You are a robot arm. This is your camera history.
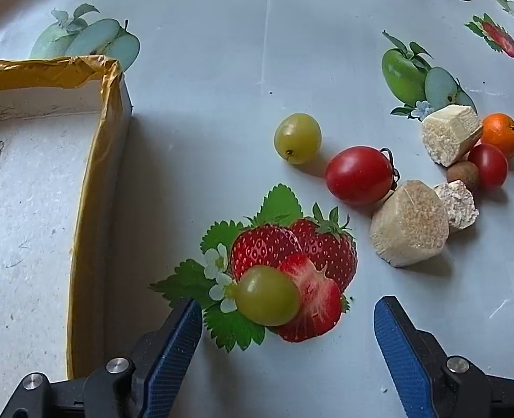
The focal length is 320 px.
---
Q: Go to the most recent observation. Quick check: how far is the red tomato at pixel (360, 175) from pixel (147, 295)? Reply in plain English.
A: I get 111 mm.
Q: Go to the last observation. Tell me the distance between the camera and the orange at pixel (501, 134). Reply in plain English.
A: Around 171 mm.
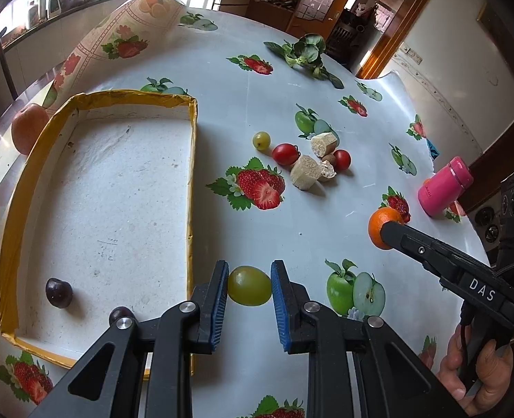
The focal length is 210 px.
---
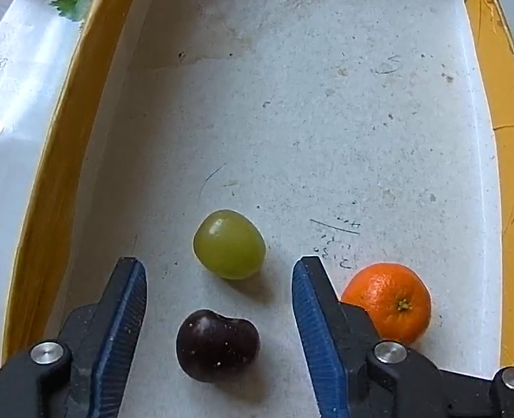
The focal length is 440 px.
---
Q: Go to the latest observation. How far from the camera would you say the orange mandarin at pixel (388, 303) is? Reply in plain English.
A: Roughly 150 mm from the viewpoint.
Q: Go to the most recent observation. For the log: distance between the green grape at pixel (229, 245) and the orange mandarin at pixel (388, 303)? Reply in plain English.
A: Roughly 60 mm.
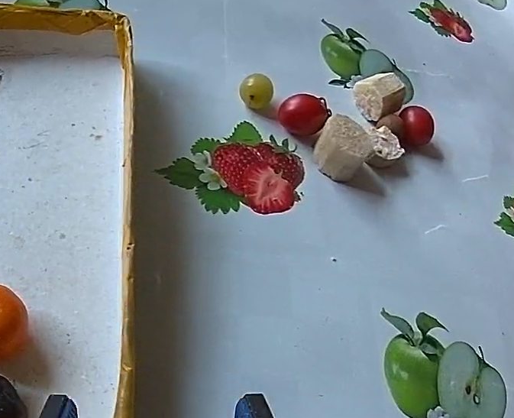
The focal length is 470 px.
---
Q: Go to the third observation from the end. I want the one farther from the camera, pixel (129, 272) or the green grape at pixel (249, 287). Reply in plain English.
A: Pixel (129, 272) is further.
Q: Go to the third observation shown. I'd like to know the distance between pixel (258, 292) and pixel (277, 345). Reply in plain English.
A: My estimate is 22 mm.
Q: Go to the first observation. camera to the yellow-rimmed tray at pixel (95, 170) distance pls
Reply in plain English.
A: Estimated at 109 mm.
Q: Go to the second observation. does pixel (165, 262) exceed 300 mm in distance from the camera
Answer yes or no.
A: no
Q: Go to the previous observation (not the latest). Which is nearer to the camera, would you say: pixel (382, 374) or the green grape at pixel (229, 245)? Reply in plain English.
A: Pixel (382, 374) is closer to the camera.
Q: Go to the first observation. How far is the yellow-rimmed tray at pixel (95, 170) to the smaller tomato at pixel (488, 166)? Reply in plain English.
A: 212 mm
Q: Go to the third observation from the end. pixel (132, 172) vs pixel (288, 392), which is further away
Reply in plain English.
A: Pixel (132, 172) sits farther back.
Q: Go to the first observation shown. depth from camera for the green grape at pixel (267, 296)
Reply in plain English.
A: Its depth is about 119 mm.
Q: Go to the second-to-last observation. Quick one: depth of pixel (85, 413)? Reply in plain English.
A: The camera is 70 mm from pixel (85, 413).
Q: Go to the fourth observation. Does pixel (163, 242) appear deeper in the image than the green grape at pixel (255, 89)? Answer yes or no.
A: no
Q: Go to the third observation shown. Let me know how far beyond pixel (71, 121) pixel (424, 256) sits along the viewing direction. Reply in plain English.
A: By about 51 mm.
